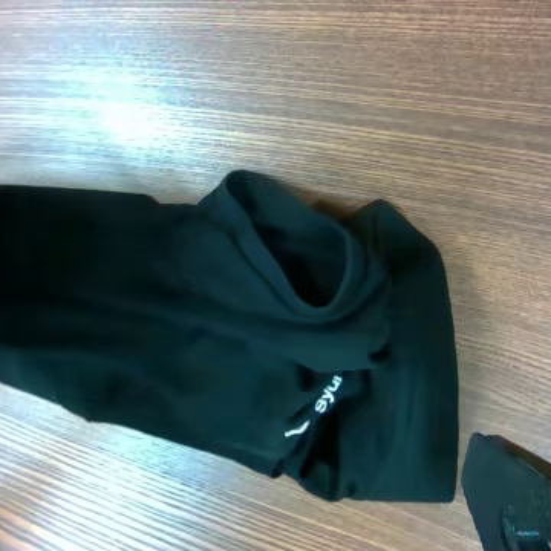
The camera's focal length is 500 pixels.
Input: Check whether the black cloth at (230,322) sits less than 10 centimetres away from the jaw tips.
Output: No.
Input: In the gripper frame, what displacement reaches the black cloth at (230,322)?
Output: Left 0.8 centimetres, down 9.3 centimetres, forward 21.3 centimetres.
